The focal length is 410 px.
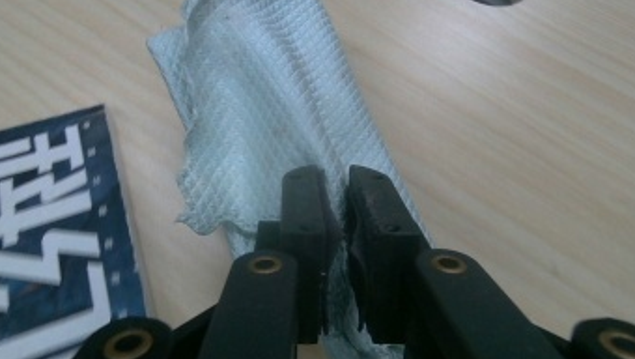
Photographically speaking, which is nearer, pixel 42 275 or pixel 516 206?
pixel 42 275

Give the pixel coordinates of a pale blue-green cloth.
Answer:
[273,107]

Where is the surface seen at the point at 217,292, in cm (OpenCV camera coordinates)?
(-3.7, 4.2, 14.8)

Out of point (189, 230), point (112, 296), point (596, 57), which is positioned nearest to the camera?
point (112, 296)

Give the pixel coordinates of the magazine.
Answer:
(10, 257)

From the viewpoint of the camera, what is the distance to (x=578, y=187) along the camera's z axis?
0.604 ft

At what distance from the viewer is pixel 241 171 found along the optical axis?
4.76 inches

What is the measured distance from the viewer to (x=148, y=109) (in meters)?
0.178

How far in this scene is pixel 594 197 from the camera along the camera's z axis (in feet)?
0.600

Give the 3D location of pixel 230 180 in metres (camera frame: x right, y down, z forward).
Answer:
(-0.026, 0.000, 0.122)

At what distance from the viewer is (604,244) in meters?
0.174

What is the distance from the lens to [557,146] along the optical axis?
0.631 ft

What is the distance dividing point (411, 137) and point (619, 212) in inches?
3.66

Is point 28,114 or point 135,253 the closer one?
point 135,253

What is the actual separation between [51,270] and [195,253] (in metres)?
0.049

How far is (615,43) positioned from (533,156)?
3.78 inches

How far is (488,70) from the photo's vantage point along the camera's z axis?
0.685ft

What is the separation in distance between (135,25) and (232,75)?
0.114 meters

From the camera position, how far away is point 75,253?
0.139m
